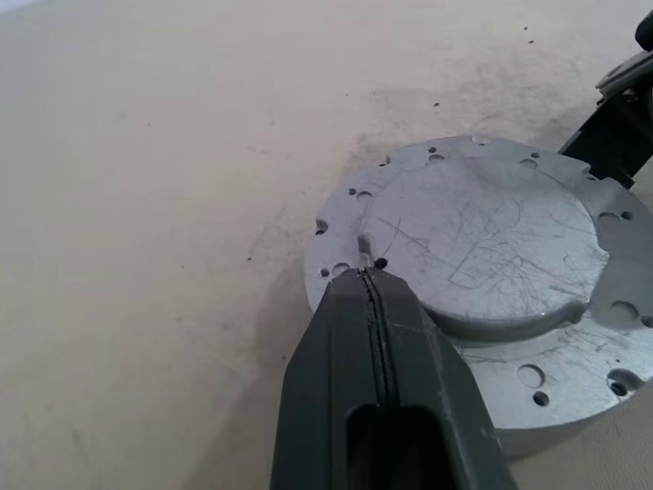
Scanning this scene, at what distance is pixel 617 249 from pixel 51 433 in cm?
17.2

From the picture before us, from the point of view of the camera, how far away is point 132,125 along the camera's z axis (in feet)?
0.750

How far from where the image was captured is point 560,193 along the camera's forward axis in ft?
0.384

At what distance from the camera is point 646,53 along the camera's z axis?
134 mm

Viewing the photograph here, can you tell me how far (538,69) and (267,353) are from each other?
0.721 feet

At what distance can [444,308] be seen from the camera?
0.316 ft

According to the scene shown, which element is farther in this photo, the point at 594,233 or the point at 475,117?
the point at 475,117

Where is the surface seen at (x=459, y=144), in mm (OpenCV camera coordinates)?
(49, -38, 143)

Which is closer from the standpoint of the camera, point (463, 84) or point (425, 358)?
point (425, 358)

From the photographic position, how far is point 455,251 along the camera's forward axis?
0.106m

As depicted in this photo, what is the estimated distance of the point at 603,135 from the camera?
14.5 cm

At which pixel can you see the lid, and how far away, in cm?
[490, 246], 10.6 cm

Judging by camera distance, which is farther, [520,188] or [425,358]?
[520,188]

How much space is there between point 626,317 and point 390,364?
2.79 inches

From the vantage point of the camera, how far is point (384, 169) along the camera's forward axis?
0.454ft

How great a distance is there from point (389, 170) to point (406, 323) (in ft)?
0.258

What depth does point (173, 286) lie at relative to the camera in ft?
0.502

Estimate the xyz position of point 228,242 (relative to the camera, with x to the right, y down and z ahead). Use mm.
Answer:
(-39, -3, 164)
